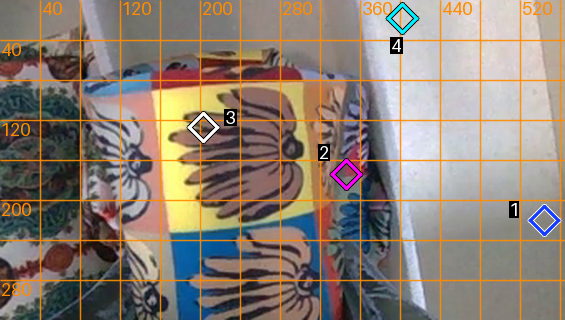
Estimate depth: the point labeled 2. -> 13.8 cm
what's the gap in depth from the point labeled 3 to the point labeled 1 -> 11.7 cm
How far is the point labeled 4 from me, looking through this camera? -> 20.2 cm
